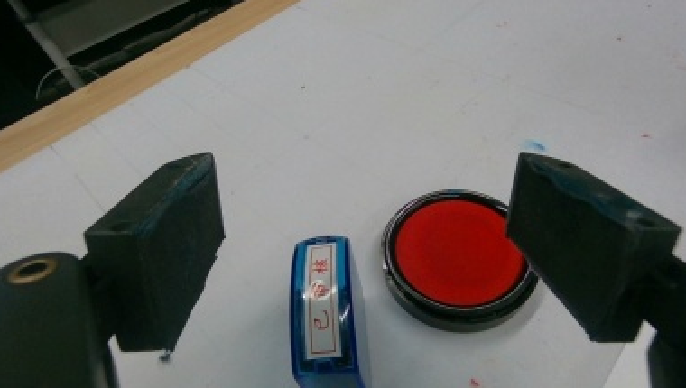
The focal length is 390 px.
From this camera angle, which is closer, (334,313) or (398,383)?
(334,313)

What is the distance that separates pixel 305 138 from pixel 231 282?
10.6 cm

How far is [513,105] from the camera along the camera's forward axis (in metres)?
0.249

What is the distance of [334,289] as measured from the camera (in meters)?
0.120

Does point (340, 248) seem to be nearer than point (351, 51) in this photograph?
Yes

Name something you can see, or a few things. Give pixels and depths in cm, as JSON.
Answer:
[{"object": "blue stamp", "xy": [331, 322], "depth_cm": 11.4}]

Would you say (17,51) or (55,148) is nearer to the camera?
(55,148)

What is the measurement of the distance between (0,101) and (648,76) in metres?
1.686

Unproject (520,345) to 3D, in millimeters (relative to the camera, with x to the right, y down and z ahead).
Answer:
(72, 62, 157)

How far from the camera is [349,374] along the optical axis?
11.0 centimetres

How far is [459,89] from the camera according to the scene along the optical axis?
26.5 centimetres

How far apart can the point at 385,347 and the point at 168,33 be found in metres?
1.692

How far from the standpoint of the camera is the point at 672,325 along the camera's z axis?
0.065 metres

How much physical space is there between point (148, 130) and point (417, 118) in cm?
19.1

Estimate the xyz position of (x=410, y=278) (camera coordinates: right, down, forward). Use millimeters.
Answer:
(29, 37, 169)

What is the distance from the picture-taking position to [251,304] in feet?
0.605

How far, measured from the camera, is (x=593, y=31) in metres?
0.287

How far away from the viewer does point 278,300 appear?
184 millimetres
